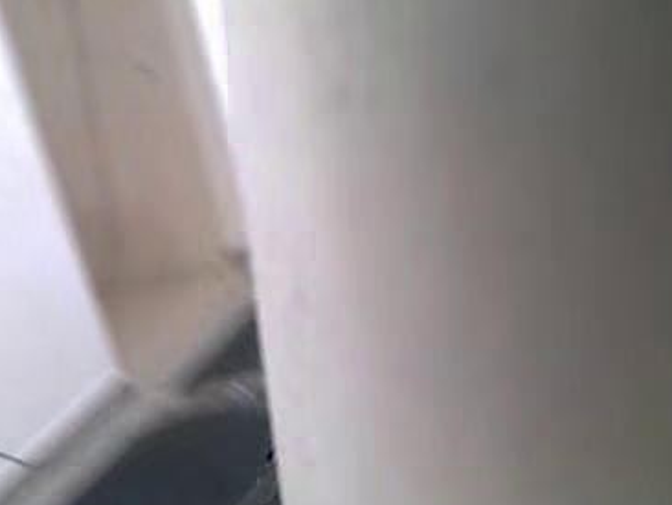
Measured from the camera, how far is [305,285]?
0.051 m

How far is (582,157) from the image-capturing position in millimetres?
40

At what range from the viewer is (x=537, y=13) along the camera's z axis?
0.127 feet

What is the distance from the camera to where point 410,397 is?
4.8cm

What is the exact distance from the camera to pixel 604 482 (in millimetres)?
45

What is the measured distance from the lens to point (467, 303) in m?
0.044

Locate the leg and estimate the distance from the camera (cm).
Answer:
(617, 302), 4.2 cm

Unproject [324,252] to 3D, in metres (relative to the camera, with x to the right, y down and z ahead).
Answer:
(-0.001, 0.000, 0.049)

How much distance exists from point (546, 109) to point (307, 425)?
29 mm

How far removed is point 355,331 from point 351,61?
17 mm

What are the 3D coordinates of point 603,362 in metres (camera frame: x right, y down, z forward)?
(0.016, 0.007, 0.043)

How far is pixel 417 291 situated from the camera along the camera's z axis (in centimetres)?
4.6

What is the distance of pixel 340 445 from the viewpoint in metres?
0.053
